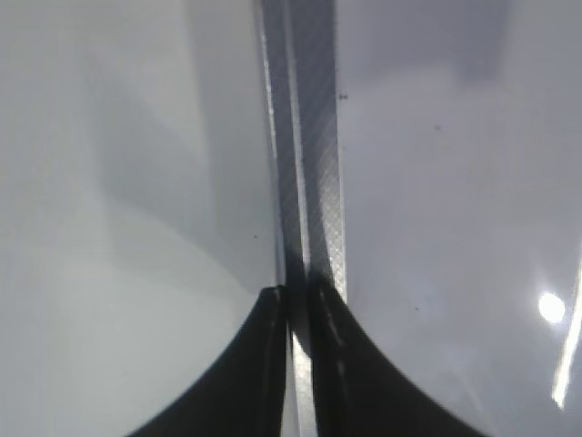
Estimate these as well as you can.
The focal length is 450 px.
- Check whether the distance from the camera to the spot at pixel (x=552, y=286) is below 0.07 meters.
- no
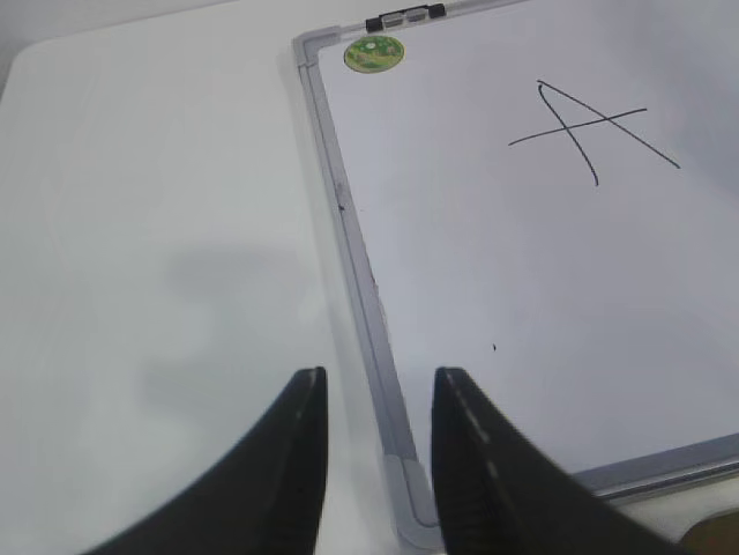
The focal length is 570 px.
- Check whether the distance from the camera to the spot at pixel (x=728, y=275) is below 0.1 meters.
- no
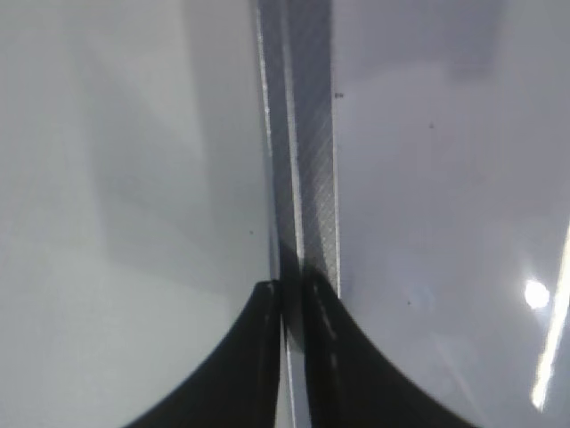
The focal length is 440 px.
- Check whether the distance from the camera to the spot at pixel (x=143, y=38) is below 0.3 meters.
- yes
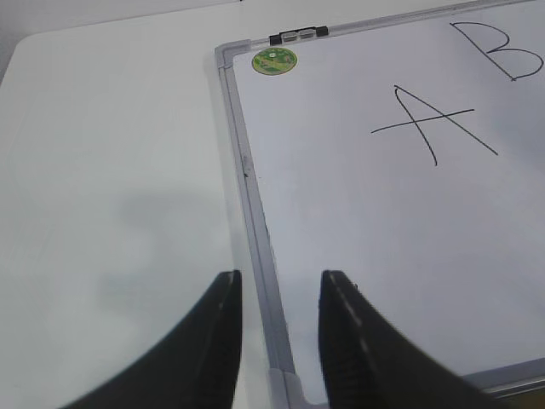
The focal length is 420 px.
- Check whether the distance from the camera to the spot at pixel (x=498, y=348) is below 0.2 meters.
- no
